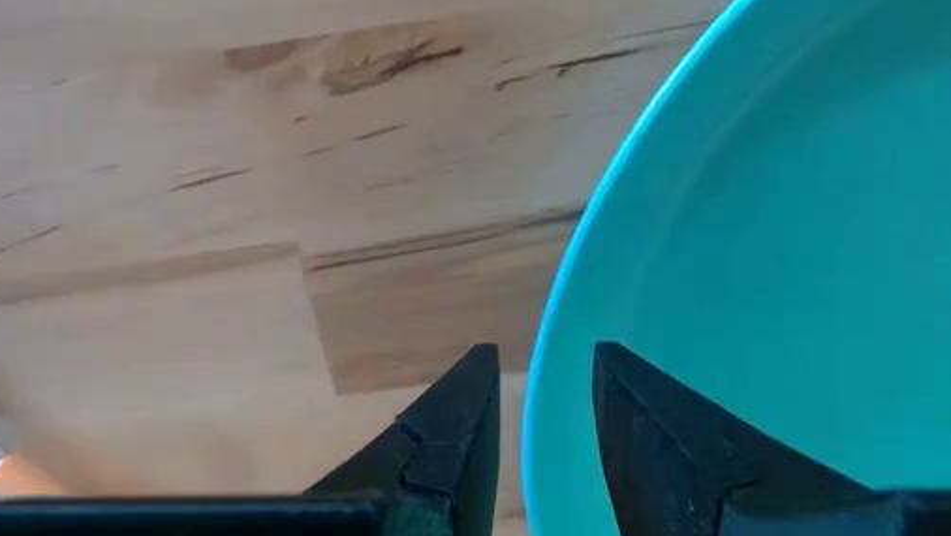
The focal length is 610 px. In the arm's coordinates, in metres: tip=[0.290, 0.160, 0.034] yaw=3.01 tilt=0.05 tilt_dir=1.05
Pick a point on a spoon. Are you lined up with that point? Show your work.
Spoon: pixel (8, 474)
Going straight down, the gripper lands at: (544, 300)
Gap right in the image ≈ -0.142 m
Gap up in the image ≈ -0.057 m
Image right, in the arm's axes = (cos(yaw), sin(yaw)) = (cos(3.01), sin(3.01)) = (-0.991, 0.131)
Image up, in the arm's axes = (-sin(yaw), cos(yaw)) = (-0.131, -0.991)
Move = gap right × image right + gap up × image up = -0.142 × (-0.991, 0.131) + (-0.057) × (-0.131, -0.991) = (0.148, 0.038) m
Target = tip + move = (0.290, 0.160) + (0.148, 0.038) = (0.438, 0.198) m
Distance to move = √(0.148² + 0.038²) = 0.153 m
Lined up (within 0.02 m)? 0.153 ≥ 0.02, so no
